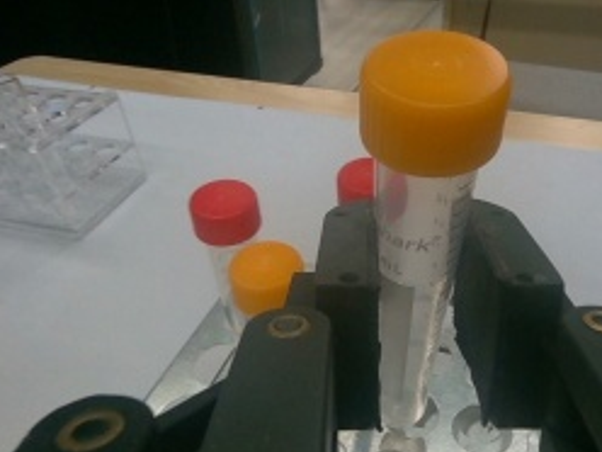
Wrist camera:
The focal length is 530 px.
- I'd like to know the width of the red cap located at column 222, row 200. In metres, please. No need to be exact. Use a full sentence.
- The true width of the red cap located at column 222, row 200 is 0.02m.
- Which is closest to the camera between the red cap located at column 222, row 200 and the orange-capped tube located at column 433, row 74? Use a full sentence.
- Looking at the red cap located at column 222, row 200 and the orange-capped tube located at column 433, row 74, what sits nearer the lens is the orange-capped tube.
- Tell me how far it is between the red cap located at column 222, row 200 and the orange-capped tube located at column 433, row 74. In metres, please. No need to be exact. Use a full sentence.
- Measured point to point, the red cap located at column 222, row 200 and the orange-capped tube located at column 433, row 74 are 0.11m apart.
